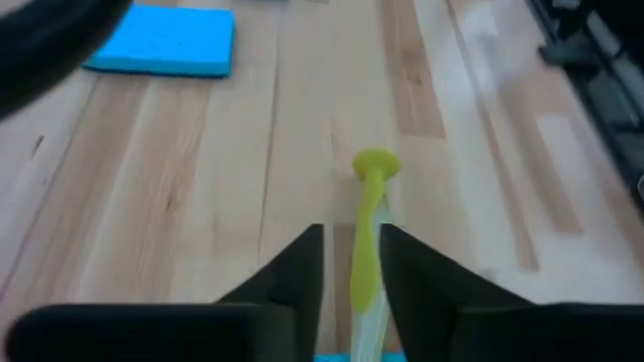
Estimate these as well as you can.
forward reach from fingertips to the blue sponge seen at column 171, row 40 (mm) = 160
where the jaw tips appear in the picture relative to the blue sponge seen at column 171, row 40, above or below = below
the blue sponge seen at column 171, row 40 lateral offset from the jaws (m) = left: 0.12
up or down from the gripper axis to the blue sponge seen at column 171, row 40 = up
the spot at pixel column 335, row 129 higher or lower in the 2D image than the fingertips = higher
